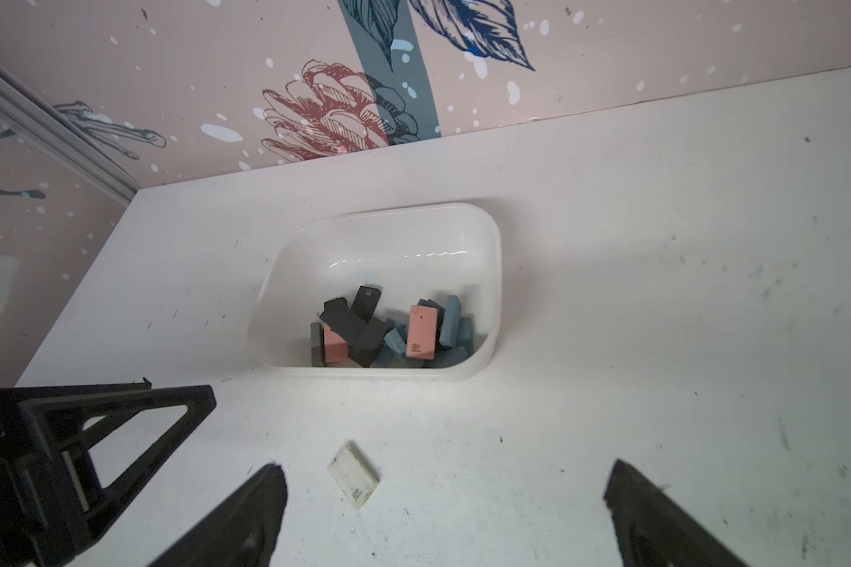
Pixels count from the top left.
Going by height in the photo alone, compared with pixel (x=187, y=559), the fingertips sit higher.
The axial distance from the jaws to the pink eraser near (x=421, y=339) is 0.187 m.
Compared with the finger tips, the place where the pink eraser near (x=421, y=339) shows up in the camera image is higher.
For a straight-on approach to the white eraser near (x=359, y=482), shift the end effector 0.076 m to the left and 0.179 m down.
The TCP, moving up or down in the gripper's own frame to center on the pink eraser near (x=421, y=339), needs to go 0.081 m down.
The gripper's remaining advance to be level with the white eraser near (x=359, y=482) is 0.125 m.
